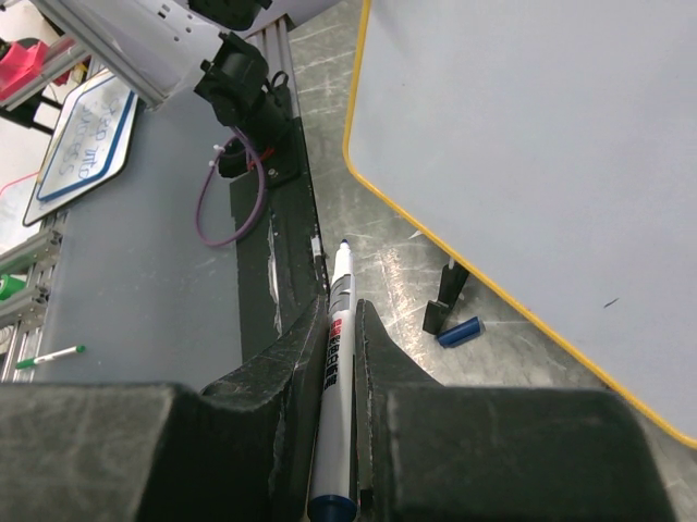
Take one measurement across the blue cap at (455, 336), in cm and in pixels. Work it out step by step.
Real size ≈ 4.2 cm
Edge pixels: (440, 344), (482, 323)
Size in pixels = √((482 − 440)² + (344 − 323)²) = 47 px
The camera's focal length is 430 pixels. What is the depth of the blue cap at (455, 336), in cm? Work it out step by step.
Distance = focal length × real size / size in pixels = 430 × 4.2 / 47 = 38.4 cm
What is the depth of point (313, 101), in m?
0.64
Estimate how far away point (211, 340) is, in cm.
51.4
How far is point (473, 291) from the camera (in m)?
0.41
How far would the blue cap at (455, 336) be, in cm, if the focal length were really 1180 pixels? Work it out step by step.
Distance = focal length × real size / size in pixels = 1180 × 4.2 / 47 = 105.4 cm
